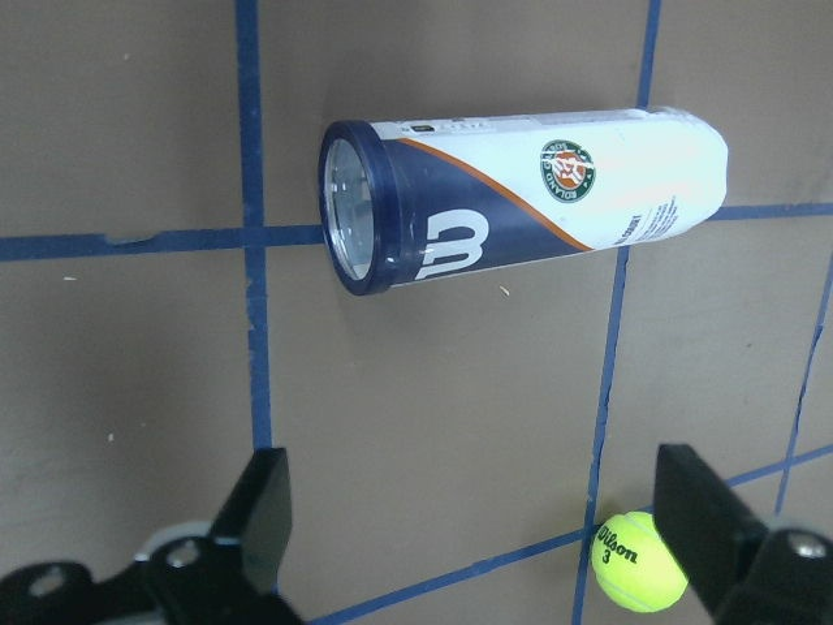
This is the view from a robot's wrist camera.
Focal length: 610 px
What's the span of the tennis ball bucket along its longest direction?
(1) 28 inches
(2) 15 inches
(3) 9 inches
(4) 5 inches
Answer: 3
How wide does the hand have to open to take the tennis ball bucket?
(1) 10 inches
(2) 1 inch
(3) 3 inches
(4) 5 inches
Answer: 3
